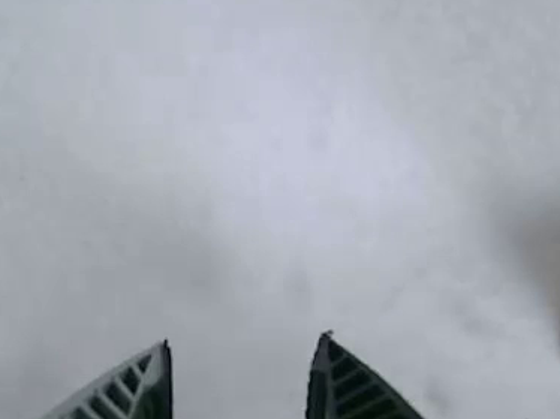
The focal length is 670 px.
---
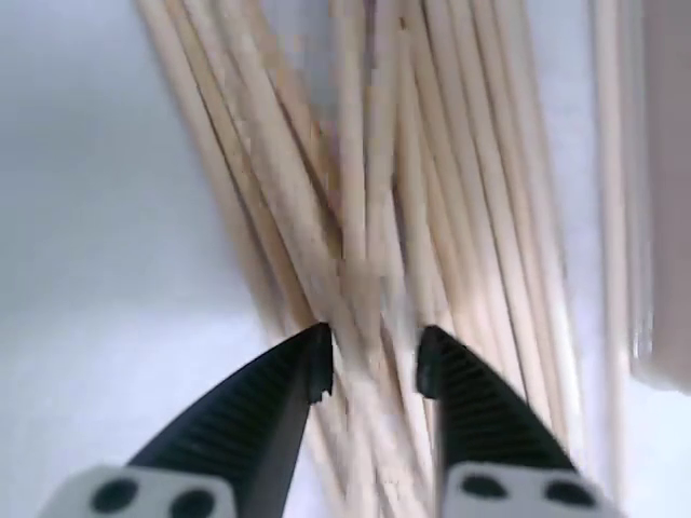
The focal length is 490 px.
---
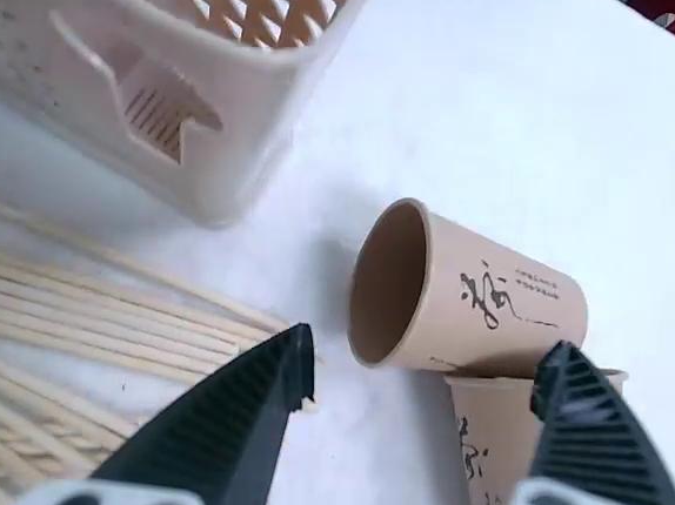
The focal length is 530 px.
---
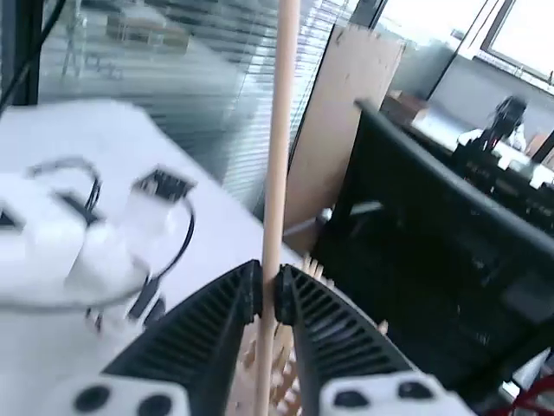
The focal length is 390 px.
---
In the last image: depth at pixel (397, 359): 8.7 cm.
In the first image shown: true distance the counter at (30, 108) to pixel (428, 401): 12.3 cm.
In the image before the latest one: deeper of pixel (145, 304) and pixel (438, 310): Pixel (145, 304).
